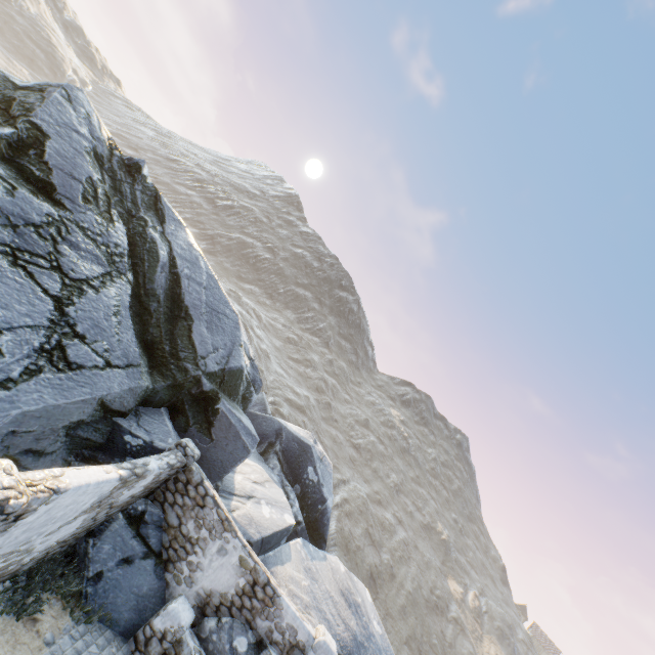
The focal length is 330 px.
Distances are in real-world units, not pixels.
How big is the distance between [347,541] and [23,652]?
31.8 meters

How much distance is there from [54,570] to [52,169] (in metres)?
10.2

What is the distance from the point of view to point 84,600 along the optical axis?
7.26 meters

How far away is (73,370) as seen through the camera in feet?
25.0

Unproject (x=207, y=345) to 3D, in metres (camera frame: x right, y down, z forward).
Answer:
(-4.59, 0.68, 12.50)

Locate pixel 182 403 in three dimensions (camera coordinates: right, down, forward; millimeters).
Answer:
(-5064, 2666, 11453)

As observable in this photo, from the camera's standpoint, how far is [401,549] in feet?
137

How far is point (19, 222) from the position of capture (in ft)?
26.1

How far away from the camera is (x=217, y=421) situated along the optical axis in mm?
11789

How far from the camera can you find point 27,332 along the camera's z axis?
704 cm

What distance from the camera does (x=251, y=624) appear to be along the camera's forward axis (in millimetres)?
8578

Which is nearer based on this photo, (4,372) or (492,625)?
(4,372)

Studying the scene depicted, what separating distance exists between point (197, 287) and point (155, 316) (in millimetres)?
2262

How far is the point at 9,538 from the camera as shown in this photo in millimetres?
4836

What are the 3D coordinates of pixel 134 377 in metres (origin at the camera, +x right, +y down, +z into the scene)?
(-5.34, 1.37, 9.06)

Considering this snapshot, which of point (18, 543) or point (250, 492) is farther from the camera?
point (250, 492)

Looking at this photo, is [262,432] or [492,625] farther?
[492,625]

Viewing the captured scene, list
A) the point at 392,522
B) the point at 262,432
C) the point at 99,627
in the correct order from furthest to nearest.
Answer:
1. the point at 392,522
2. the point at 262,432
3. the point at 99,627

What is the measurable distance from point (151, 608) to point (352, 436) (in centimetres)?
5205

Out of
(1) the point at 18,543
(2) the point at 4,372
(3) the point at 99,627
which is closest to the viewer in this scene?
(1) the point at 18,543

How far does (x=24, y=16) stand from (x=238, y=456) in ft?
405

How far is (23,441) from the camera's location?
688 cm

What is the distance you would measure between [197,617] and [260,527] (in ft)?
10.9
